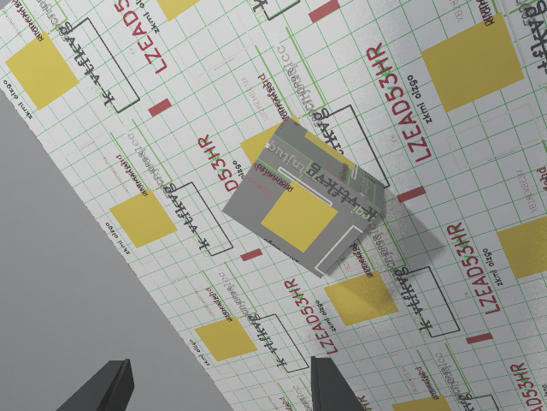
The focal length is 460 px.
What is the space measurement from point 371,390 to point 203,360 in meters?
0.186

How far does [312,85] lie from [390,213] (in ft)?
0.410

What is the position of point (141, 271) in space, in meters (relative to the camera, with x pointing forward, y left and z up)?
(0.476, 0.138, -0.068)

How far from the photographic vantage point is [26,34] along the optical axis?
388 millimetres

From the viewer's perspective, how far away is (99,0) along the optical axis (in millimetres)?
361

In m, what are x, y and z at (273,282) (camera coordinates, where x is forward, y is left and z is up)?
(0.444, 0.000, -0.075)

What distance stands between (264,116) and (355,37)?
9.3 centimetres

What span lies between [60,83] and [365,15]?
0.267m

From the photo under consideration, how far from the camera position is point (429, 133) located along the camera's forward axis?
34.8 cm

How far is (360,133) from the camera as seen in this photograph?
0.360m

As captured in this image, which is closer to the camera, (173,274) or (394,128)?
(394,128)

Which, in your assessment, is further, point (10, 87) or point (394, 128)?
point (10, 87)

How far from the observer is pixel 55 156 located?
43.7cm

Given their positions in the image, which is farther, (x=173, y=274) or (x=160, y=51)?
(x=173, y=274)

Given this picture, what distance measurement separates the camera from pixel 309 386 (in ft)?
1.620

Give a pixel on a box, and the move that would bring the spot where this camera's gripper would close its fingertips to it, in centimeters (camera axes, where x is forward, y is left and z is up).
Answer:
(306, 199), offset (23.7, -3.6, 4.2)

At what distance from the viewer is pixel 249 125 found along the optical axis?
14.89 inches

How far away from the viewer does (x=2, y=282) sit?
1632 millimetres
